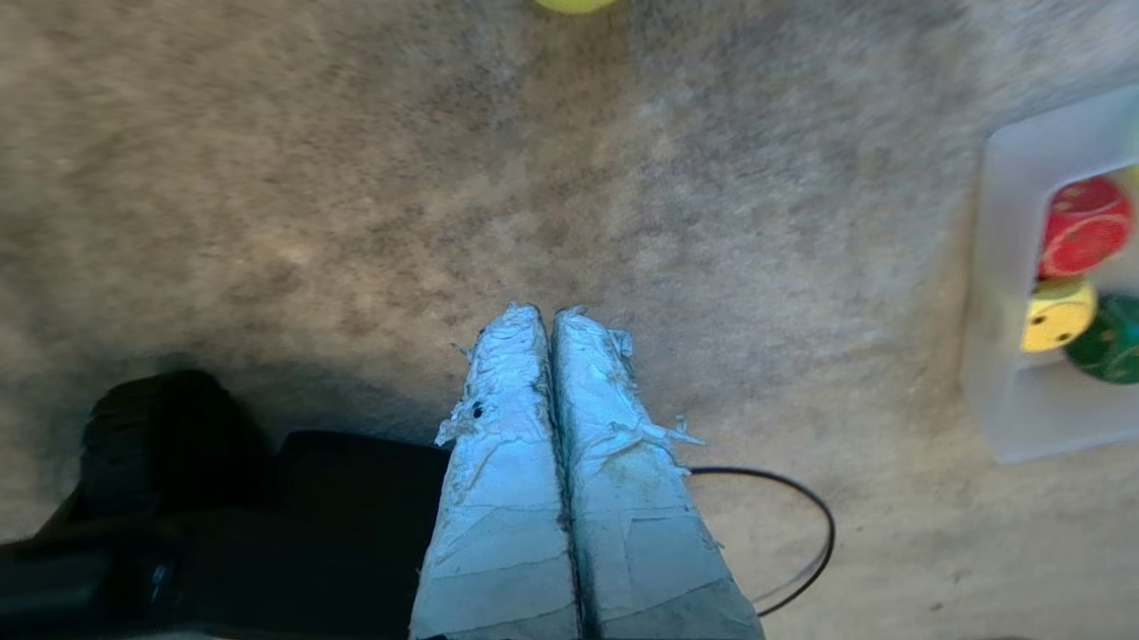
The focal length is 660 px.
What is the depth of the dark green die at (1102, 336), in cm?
49.7
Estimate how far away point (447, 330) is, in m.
0.53
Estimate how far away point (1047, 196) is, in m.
0.38
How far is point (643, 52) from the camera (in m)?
0.38
